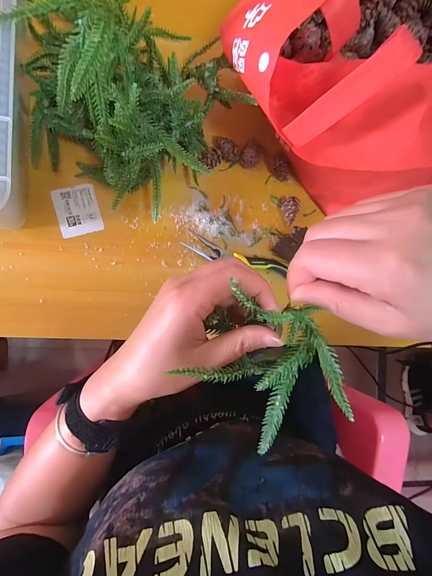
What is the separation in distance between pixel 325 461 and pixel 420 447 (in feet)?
3.63

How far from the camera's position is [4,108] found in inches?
8.03

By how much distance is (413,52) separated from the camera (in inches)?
8.16

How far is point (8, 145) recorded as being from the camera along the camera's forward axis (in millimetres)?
202

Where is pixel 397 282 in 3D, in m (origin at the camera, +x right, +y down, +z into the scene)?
(0.081, -0.002, 0.130)

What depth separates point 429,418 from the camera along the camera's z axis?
906mm

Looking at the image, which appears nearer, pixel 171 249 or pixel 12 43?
pixel 12 43

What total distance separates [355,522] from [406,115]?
1.030ft

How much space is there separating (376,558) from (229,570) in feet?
0.27

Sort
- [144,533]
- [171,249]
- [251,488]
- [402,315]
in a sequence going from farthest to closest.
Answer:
[171,249]
[251,488]
[144,533]
[402,315]

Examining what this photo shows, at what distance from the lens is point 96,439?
0.19 metres

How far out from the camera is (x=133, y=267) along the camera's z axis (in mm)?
344

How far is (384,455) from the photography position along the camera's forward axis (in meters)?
0.42

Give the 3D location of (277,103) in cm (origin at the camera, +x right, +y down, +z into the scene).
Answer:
(5.9, -17.9, 28.5)

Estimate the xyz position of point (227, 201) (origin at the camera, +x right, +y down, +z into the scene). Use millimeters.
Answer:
(14, -112, 373)

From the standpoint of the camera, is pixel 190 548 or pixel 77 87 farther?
pixel 77 87

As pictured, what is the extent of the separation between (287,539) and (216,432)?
0.307ft

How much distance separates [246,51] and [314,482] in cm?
34.0

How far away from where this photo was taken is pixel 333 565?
5.94 inches

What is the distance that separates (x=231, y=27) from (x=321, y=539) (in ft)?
1.29

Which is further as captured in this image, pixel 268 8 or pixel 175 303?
pixel 268 8

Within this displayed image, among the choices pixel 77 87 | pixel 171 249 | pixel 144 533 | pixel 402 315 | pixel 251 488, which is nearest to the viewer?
pixel 402 315

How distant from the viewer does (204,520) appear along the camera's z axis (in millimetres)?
167
